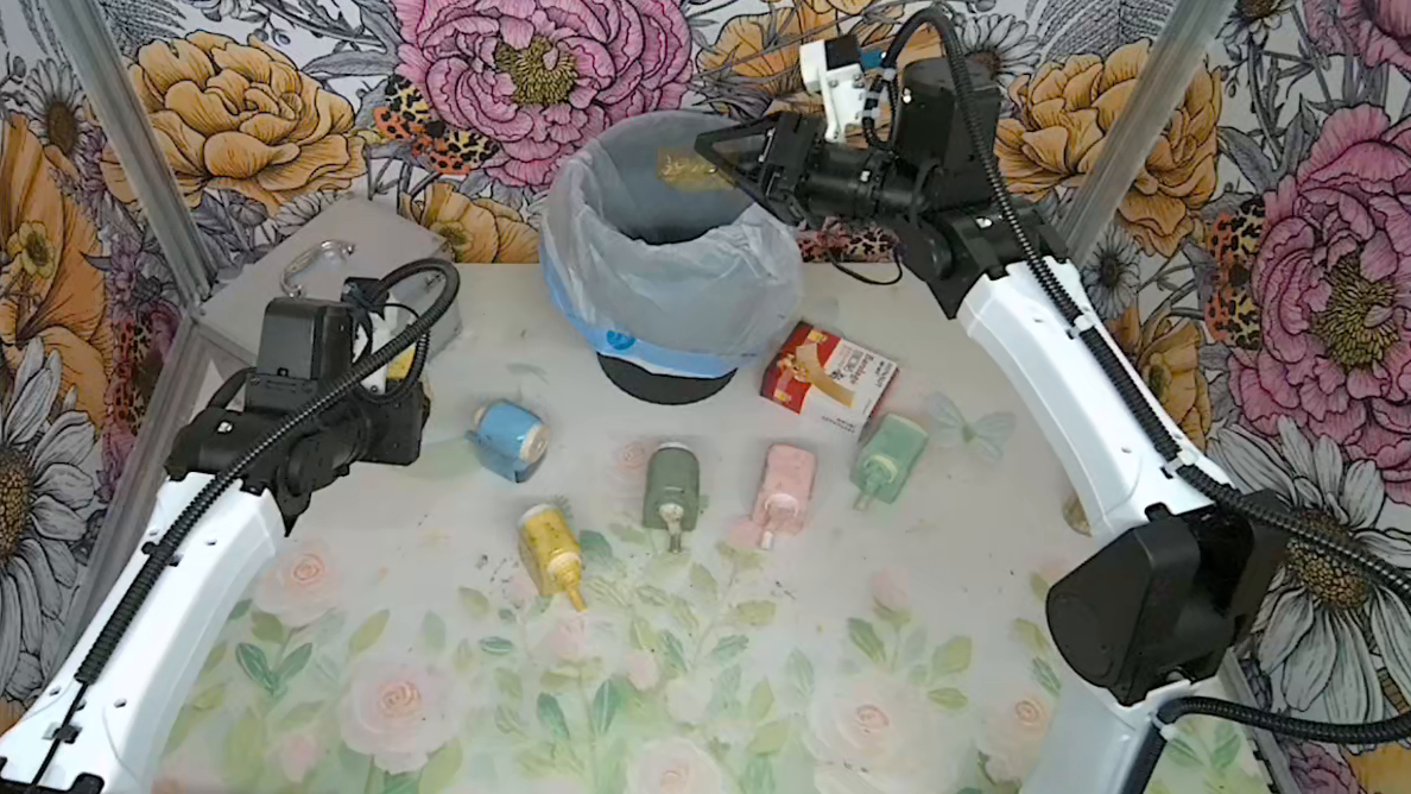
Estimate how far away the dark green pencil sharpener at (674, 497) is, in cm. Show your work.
Physical span: about 11.6 cm
Opposite edges: (674, 442), (674, 552)
Span in the image = 552 - 442 = 110 px
Focal length: about 900 px
Depth = focal length * physical span / span in the image = 900 * 11.6 / 110 = 94.9 cm
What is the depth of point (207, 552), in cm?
49.4
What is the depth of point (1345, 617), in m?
0.81
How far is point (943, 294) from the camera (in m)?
0.62
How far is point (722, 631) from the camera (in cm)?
91.6
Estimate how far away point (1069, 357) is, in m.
0.54
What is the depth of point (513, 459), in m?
0.98
